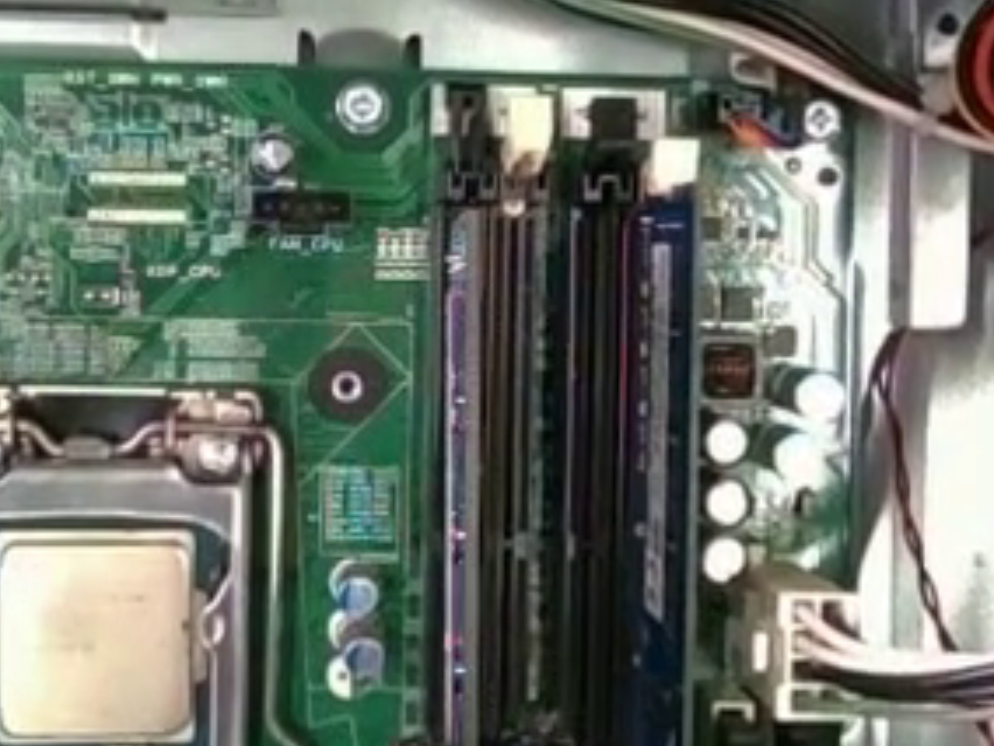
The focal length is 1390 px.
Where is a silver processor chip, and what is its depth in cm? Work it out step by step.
Position in the image: (89, 653)
Endpoints: (89, 534), (89, 740)
Apparent span = 740 - 534 = 206 px
Physical span ≈ 3.1 cm
Depth = focal length × physical span / apparent span = 1390 × 3.1 / 206 = 20.9 cm
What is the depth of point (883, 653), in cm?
18.9
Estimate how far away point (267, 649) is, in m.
0.213
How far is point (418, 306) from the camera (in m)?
0.217
